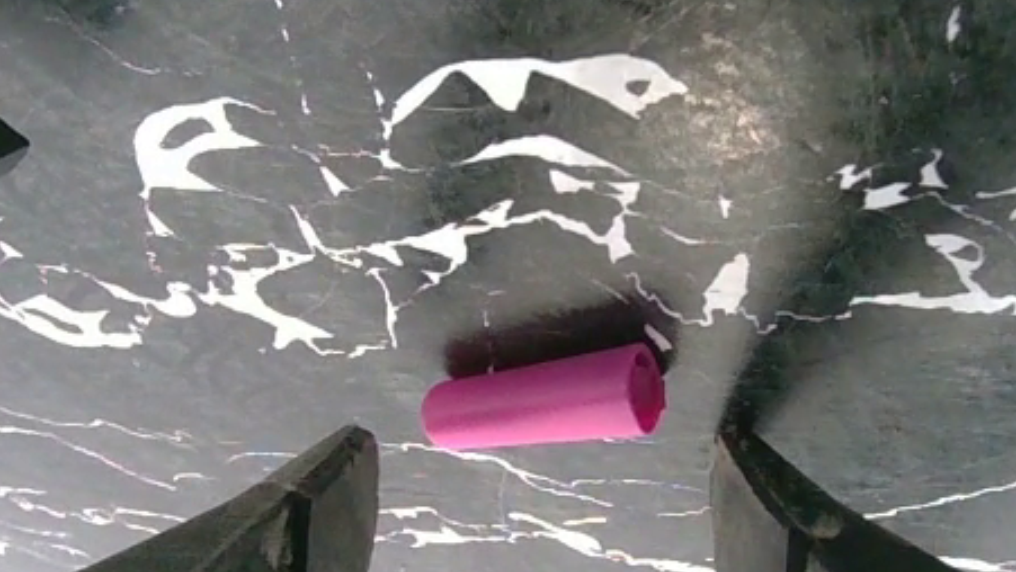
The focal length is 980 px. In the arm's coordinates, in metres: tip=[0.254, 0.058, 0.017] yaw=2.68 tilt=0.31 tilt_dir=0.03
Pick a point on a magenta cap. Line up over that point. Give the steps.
Magenta cap: pixel (546, 397)
Spot straight below the gripper: (554, 400)
Offset right in the picture ≈ 0.001 m
Offset up in the picture ≈ 0.016 m
Picture right, in the arm's axes = (cos(yaw), sin(yaw)) = (cos(2.68), sin(2.68)) = (-0.895, 0.445)
Picture up, in the arm's axes = (-sin(yaw), cos(yaw)) = (-0.445, -0.895)
Move = offset right · picture right + offset up · picture up = 0.001 · (-0.895, 0.445) + 0.016 · (-0.445, -0.895) = (-0.008, -0.014) m
Target = tip + move = (0.254, 0.058) + (-0.008, -0.014) = (0.246, 0.044) m
Distance to move = √((-0.008)² + (-0.014)²) = 0.016 m
Lined up already (within 0.02 m)? 0.016 < 0.02, so yes
